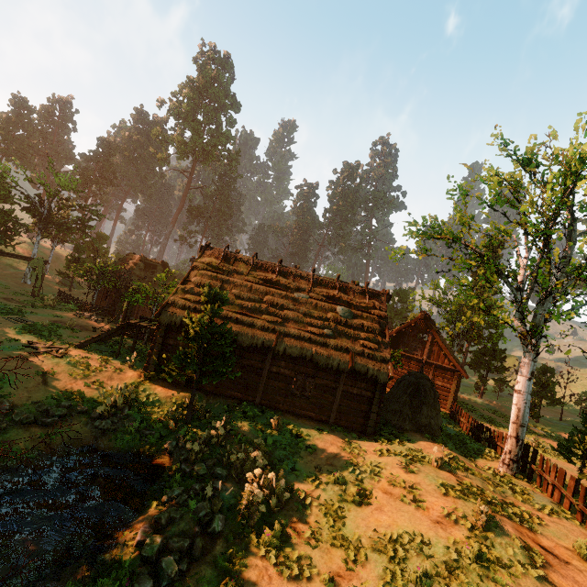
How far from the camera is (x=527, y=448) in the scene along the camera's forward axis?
1348cm

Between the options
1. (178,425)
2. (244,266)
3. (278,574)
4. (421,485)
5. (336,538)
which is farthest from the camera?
(244,266)

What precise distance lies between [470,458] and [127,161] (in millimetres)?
79311

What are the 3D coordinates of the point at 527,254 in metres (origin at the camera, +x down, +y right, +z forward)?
(-1.95, 11.73, 14.69)

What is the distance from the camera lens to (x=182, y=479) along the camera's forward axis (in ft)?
33.7

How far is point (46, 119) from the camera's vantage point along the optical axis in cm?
5809

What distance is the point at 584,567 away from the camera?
7781mm

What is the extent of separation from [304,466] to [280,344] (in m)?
5.58

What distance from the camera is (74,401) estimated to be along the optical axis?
12297 mm

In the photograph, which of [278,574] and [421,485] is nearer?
[278,574]

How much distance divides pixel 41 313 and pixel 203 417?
1797cm

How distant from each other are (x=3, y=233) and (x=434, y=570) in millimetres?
46337

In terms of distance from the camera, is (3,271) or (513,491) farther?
(3,271)

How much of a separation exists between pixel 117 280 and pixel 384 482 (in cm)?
2730

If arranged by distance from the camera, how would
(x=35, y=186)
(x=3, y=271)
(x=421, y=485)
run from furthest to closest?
(x=35, y=186)
(x=3, y=271)
(x=421, y=485)

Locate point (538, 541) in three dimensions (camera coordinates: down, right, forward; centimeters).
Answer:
(713, 705, 844)

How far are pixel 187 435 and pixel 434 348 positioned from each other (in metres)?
23.1

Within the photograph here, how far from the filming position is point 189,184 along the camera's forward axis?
220ft

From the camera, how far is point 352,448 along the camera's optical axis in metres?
12.7

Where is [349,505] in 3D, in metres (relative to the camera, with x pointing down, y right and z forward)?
(6.96, 1.85, 9.62)

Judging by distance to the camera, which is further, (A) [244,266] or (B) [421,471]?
(A) [244,266]

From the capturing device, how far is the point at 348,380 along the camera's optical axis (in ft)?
50.7

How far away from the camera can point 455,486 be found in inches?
398
